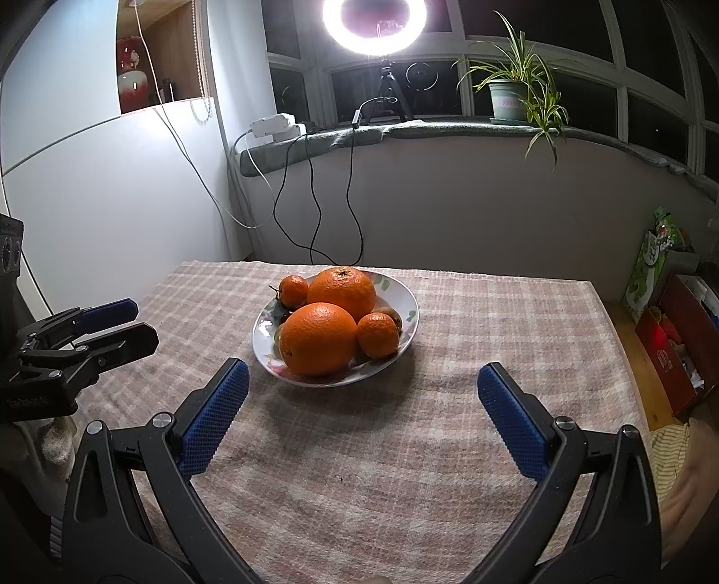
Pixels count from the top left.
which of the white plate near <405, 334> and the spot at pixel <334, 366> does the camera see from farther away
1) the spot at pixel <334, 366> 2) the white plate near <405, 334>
2) the white plate near <405, 334>
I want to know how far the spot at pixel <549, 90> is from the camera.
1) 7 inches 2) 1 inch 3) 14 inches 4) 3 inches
3) 14 inches
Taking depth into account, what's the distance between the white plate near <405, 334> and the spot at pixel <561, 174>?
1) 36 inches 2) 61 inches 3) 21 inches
3) 21 inches
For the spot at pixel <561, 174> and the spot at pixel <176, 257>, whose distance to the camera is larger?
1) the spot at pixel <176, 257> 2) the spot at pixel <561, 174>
1) the spot at pixel <176, 257>
